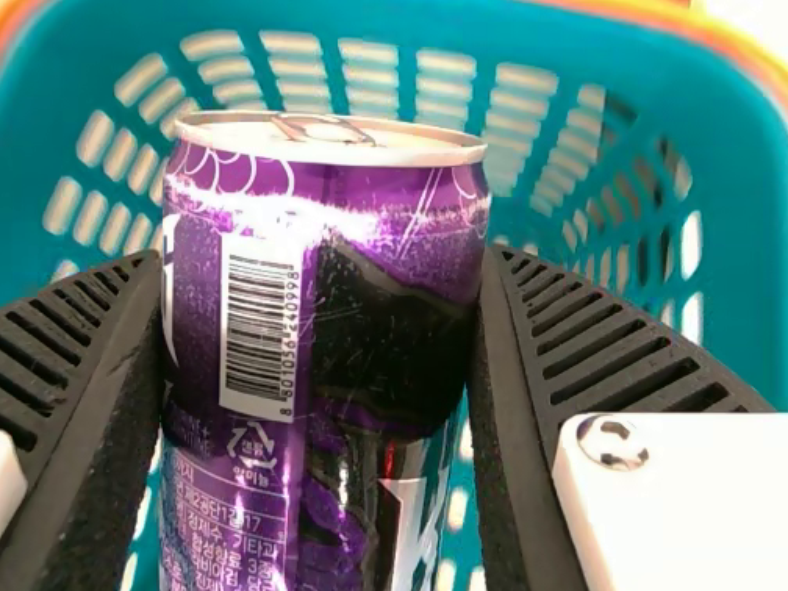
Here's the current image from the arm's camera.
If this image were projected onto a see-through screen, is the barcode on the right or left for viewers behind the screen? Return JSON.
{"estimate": "right"}
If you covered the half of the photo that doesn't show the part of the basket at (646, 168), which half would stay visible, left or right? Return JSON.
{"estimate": "right"}
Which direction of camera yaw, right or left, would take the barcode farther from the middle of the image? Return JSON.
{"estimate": "right"}
